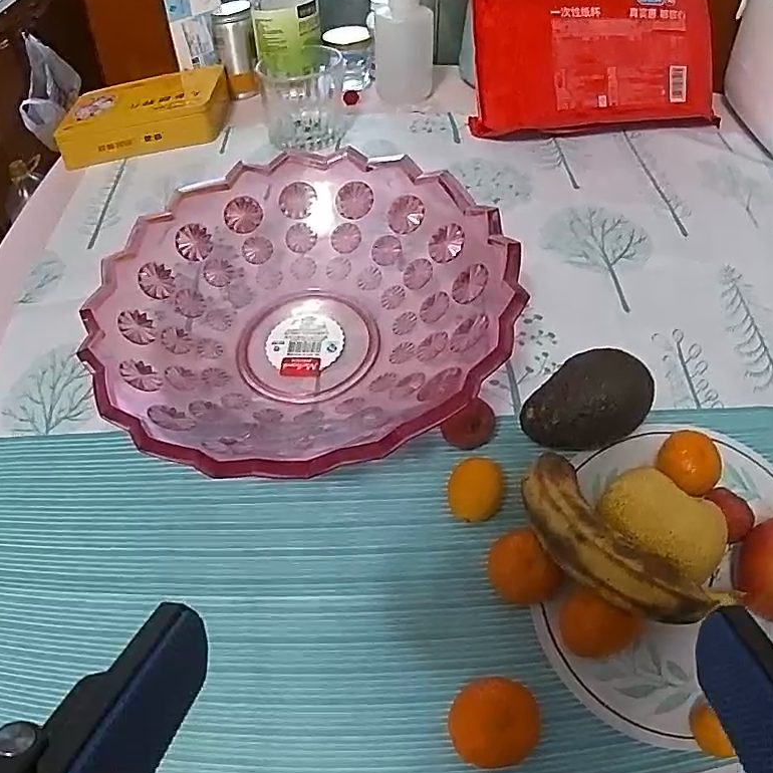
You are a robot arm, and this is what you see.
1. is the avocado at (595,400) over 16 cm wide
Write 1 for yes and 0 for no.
0
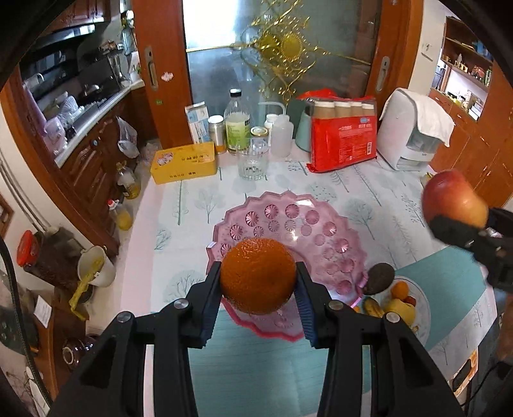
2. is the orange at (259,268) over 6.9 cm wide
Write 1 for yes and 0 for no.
0
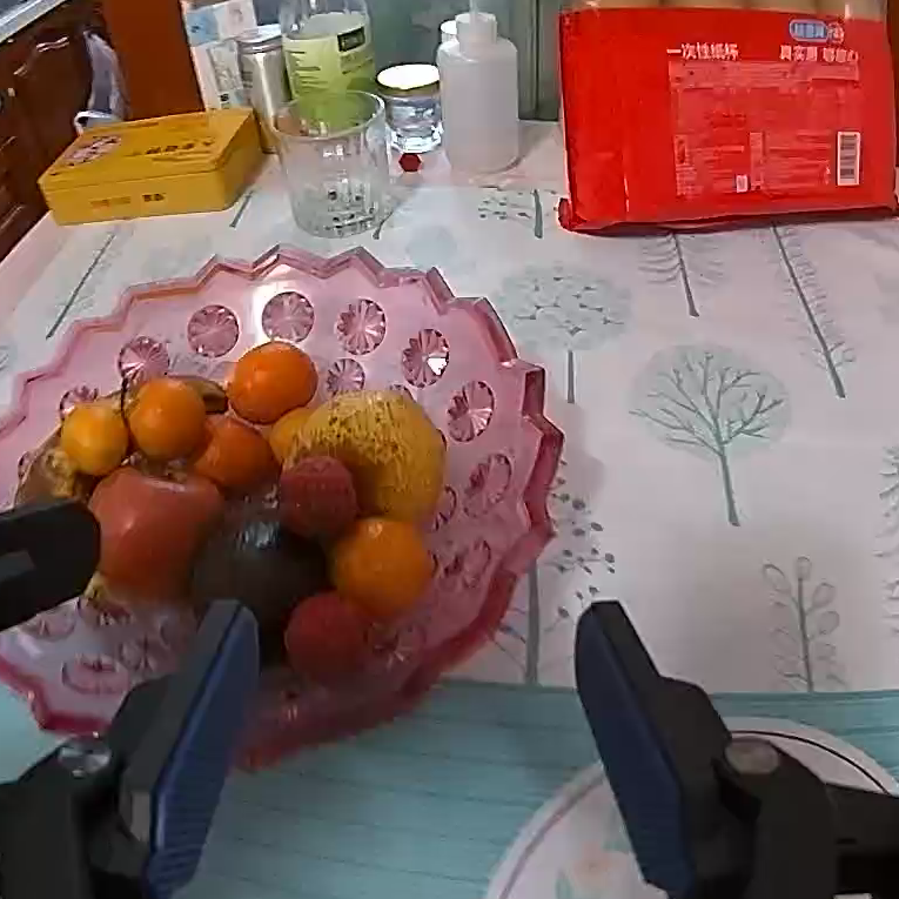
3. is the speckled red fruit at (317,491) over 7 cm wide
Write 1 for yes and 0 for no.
0
